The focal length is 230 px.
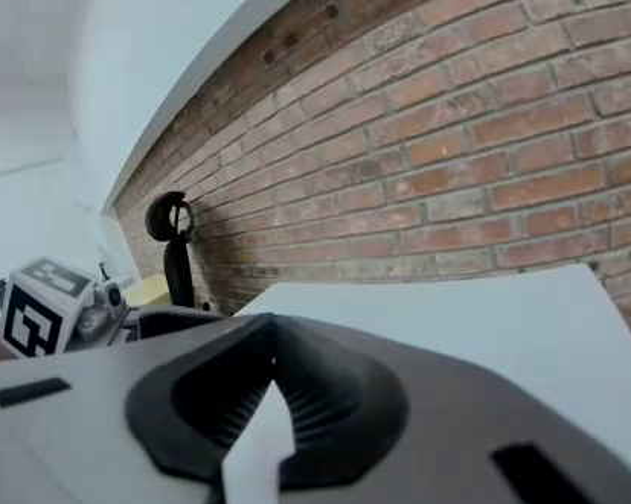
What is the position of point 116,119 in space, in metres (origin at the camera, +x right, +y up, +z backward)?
(-0.888, 0.559, -0.690)

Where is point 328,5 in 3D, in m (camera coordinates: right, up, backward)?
(0.044, 0.495, -0.308)

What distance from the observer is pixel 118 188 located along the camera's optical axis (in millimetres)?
1130

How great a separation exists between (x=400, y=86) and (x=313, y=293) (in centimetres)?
52.7

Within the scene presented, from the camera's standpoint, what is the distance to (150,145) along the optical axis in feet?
2.492

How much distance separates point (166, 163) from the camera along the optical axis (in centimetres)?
84.4

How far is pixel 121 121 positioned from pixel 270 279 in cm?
93.0

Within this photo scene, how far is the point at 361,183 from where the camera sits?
47.9 cm

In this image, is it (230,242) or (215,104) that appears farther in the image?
(230,242)

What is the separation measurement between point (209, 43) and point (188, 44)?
76mm

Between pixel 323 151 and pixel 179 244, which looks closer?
pixel 323 151

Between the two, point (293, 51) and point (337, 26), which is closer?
point (337, 26)

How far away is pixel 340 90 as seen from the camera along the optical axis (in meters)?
0.399

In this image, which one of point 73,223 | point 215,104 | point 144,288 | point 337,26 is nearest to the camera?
point 337,26

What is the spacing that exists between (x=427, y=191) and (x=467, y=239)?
123mm

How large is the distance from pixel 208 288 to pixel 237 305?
0.716 ft

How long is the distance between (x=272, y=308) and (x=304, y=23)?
713 mm

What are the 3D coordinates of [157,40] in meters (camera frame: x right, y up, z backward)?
(-0.439, 0.582, -0.383)

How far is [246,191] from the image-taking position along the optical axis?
65.9cm

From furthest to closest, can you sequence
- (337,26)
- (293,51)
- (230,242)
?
1. (230,242)
2. (293,51)
3. (337,26)

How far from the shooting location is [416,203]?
17.23 inches

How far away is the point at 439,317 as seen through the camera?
15.77 inches

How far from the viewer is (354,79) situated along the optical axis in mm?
376
